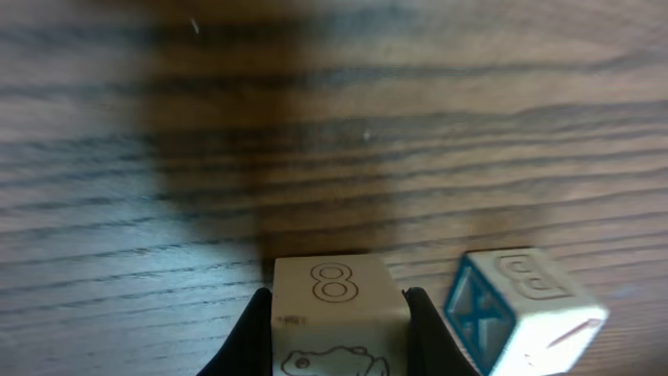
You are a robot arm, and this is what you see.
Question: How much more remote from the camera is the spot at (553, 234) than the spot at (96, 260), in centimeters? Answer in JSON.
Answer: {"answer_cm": 3.7}

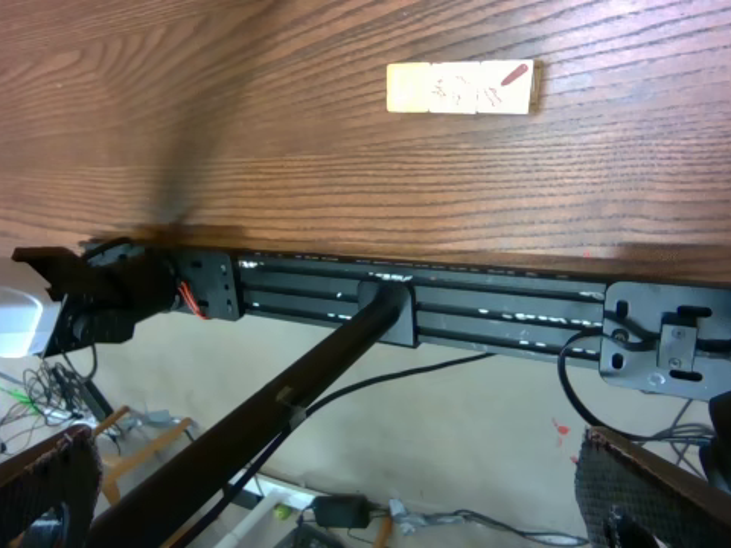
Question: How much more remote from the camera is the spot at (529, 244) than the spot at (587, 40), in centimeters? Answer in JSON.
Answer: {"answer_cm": 5.2}

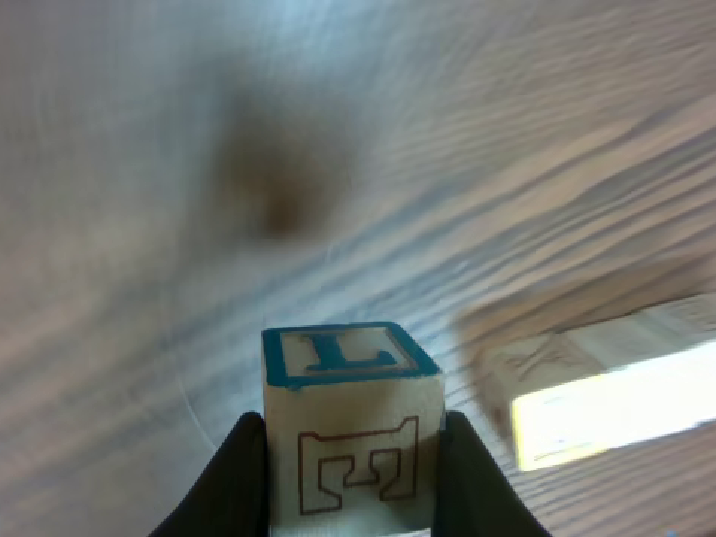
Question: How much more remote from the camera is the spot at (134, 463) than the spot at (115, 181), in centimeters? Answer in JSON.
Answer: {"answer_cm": 3.0}

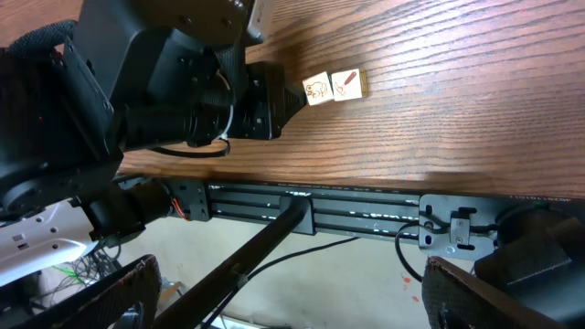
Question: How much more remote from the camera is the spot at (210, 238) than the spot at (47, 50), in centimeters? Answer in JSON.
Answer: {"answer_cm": 157.7}

